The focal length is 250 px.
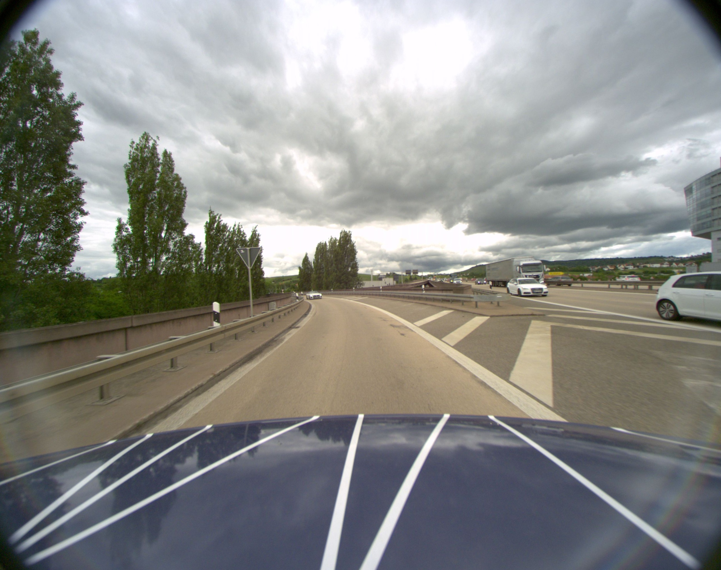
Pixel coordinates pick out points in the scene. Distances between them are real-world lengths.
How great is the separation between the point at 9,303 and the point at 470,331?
60.3 ft

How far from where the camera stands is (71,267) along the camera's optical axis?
42.0 ft

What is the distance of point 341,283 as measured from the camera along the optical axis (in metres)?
66.8

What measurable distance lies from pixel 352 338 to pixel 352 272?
59071mm

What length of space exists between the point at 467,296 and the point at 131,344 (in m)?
15.1

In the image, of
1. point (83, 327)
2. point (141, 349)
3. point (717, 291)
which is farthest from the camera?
point (83, 327)

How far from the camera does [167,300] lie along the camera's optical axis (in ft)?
71.0

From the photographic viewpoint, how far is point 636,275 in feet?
129

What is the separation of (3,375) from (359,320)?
11.1 meters

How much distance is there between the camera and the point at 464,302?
43.0 ft

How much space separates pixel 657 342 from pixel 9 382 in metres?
12.2

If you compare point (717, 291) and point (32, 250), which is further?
point (32, 250)

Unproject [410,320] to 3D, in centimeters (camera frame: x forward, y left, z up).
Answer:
(1228, -238, -157)

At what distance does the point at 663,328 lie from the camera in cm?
764

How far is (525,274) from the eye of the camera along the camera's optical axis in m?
30.9

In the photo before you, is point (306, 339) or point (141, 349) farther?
point (306, 339)

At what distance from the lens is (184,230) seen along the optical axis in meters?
23.9

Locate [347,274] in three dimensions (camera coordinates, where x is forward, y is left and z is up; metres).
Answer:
(67.19, 3.94, 3.48)

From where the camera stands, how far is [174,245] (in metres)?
21.7

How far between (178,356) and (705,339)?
11915 millimetres

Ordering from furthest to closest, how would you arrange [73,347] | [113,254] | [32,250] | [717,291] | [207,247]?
[207,247], [113,254], [32,250], [717,291], [73,347]

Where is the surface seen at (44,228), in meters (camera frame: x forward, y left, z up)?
(11.00, 13.79, 2.55)
